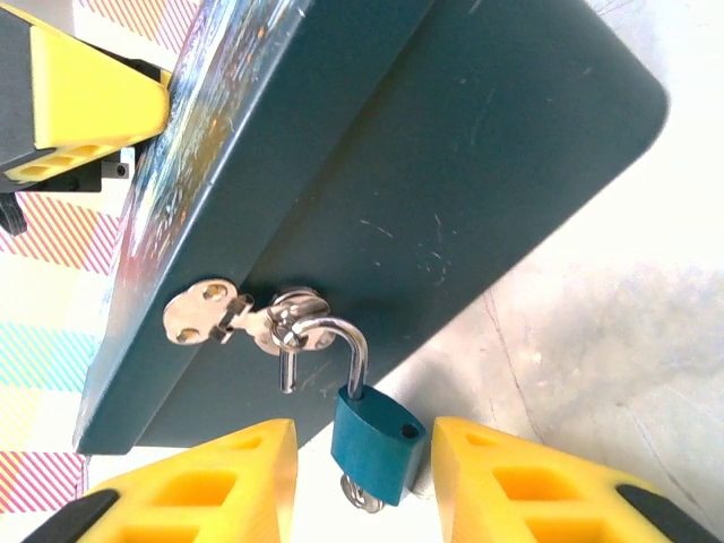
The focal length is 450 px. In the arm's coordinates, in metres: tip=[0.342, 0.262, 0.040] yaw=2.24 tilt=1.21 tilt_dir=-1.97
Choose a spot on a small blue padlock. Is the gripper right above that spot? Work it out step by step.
Small blue padlock: pixel (378, 438)
Spot straight below the gripper: (400, 444)
Error right in the image ≈ -0.005 m
Error up in the image ≈ 0.002 m
Image right, in the arm's axes = (cos(yaw), sin(yaw)) = (cos(2.24), sin(2.24)) = (-0.620, 0.784)
Image up, in the arm's axes = (-sin(yaw), cos(yaw)) = (-0.784, -0.620)
Move = error right × image right + error up × image up = -0.005 × (-0.620, 0.784) + 0.002 × (-0.784, -0.620) = (0.002, -0.005) m
Goal = tip + move = (0.342, 0.262) + (0.002, -0.005) = (0.344, 0.257) m
Length of the move = √(0.002² + (-0.005)²) = 0.005 m
Lined up (within 0.02 m)? 0.005 < 0.02, so yes
